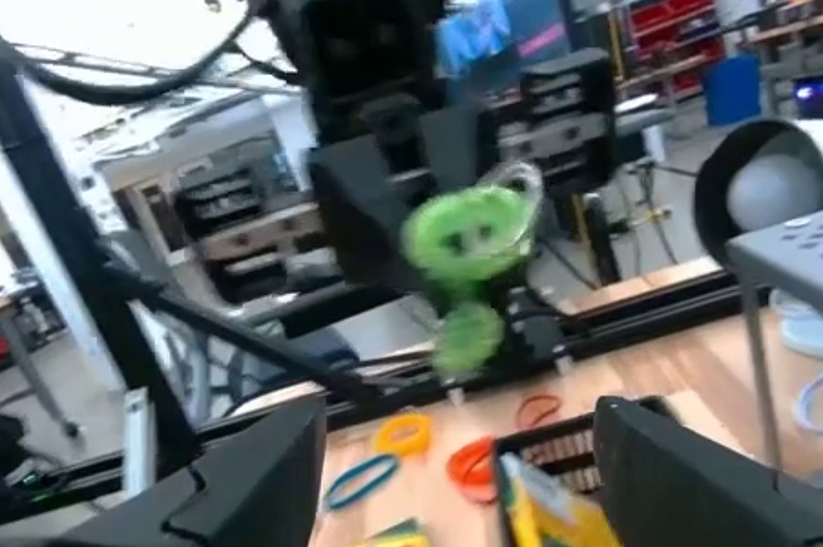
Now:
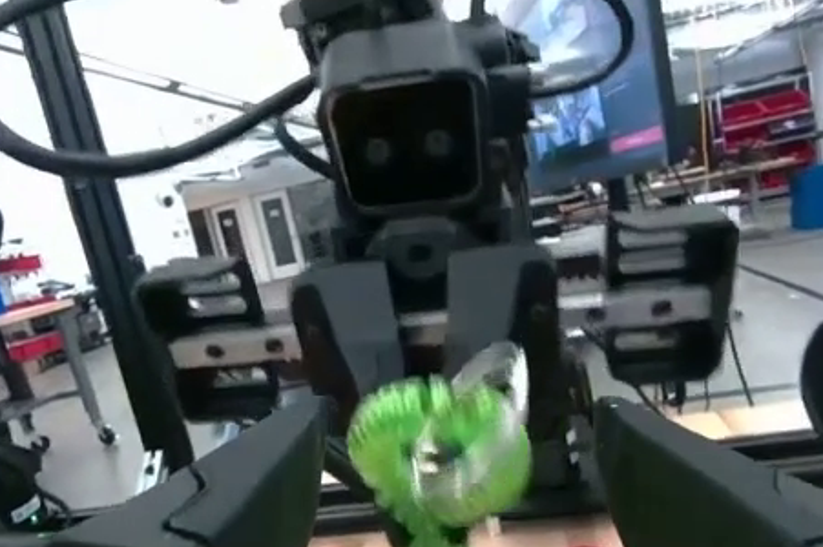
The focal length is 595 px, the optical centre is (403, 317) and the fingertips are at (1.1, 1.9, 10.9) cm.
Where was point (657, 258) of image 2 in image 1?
[561, 98]
